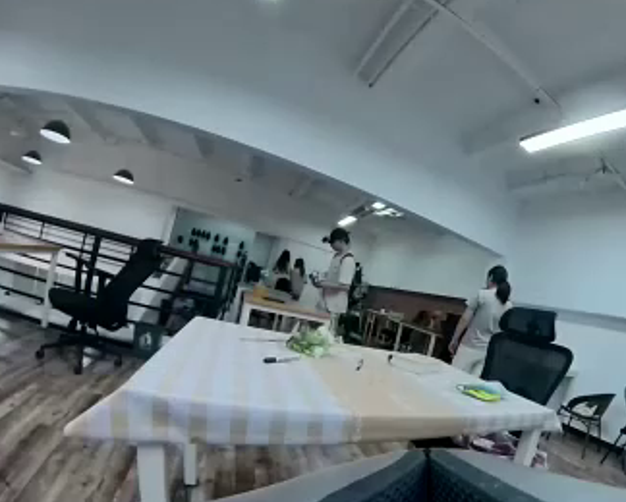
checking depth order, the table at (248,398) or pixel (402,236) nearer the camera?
the table at (248,398)
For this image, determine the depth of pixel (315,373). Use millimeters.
806 millimeters
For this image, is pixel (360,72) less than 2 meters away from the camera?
no
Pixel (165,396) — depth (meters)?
0.495 meters
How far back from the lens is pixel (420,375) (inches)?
38.6 inches
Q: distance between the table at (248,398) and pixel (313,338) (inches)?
20.2 inches
